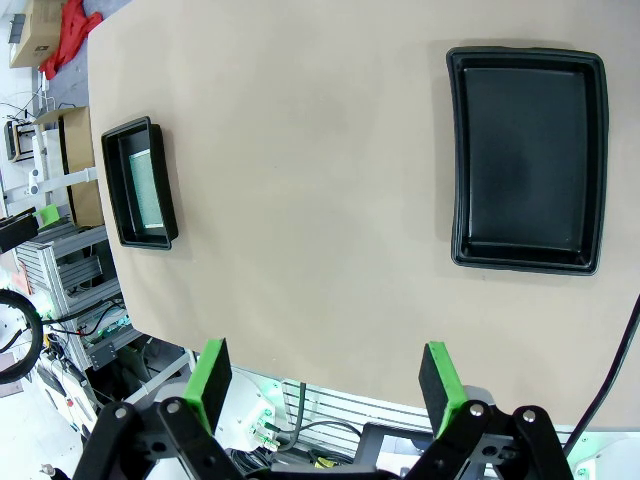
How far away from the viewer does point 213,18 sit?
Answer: 36.4 centimetres.
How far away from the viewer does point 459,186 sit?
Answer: 28.5 centimetres.
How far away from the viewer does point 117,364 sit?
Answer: 215.4 centimetres.
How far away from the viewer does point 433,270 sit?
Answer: 34.9 centimetres.
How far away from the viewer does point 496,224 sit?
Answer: 30.5 centimetres.
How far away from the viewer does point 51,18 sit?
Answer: 152.0 centimetres.
